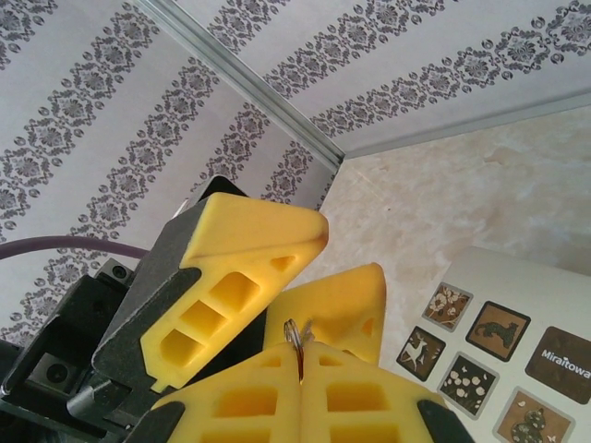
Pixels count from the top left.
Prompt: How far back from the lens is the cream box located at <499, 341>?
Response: Depth: 27.8 centimetres.

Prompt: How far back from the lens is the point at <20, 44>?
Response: Depth: 56.2 centimetres.

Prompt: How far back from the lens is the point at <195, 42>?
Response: Depth: 68.7 centimetres.

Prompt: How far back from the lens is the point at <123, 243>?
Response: Depth: 65.5 centimetres.

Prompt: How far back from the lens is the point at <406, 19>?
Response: Depth: 48.6 centimetres.

